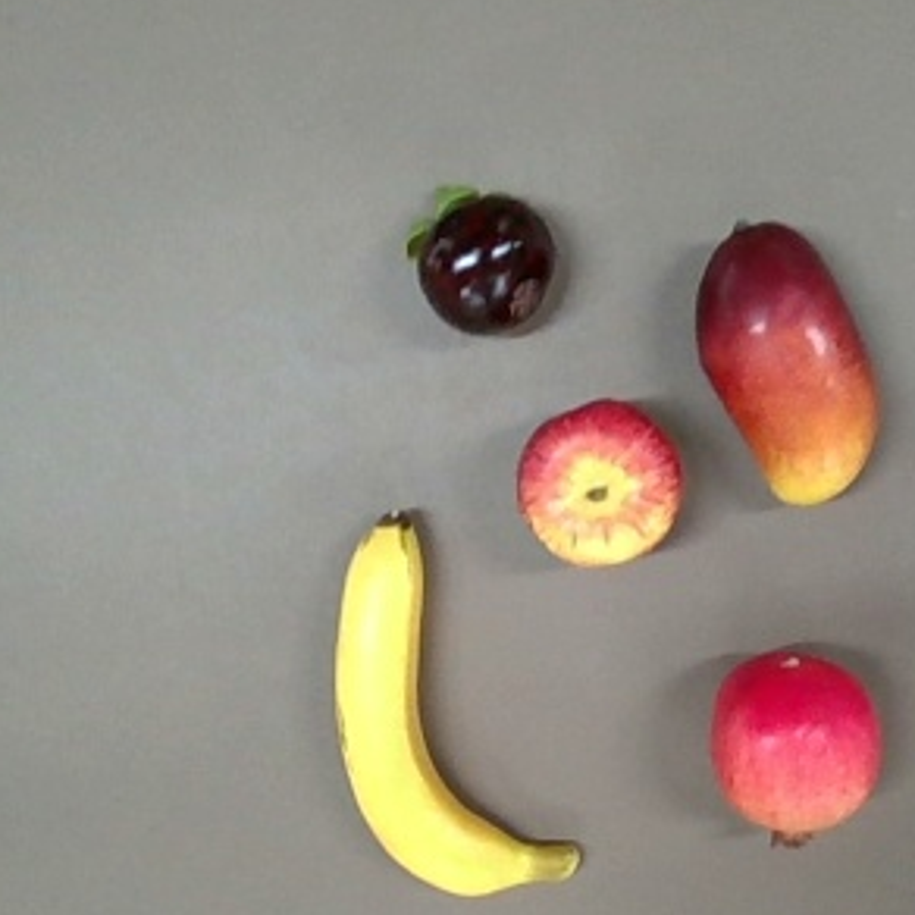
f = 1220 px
1. Hey, how wide's the apple at (596, 471)?
7.1 centimeters.
2. what depth is the banana at
56.9 centimeters.
